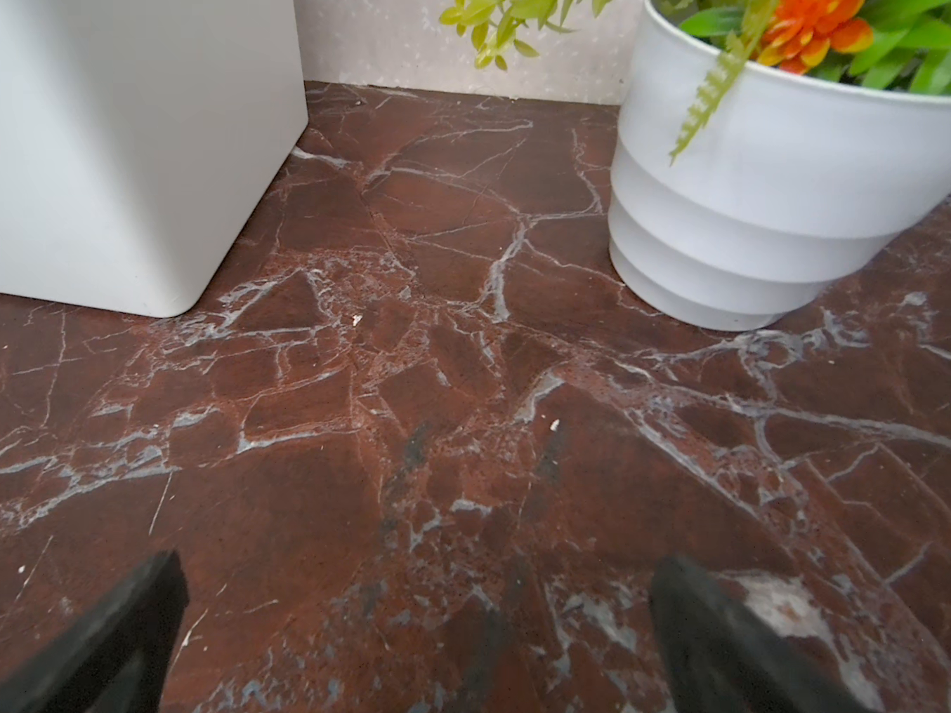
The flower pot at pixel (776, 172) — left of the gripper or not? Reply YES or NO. NO
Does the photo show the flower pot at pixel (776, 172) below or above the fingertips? above
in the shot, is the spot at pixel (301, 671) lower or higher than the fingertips lower
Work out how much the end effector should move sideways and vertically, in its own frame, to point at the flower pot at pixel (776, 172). 12.2 centimetres to the right / 5.4 centimetres up
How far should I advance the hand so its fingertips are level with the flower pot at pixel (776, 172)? 9.4 centimetres
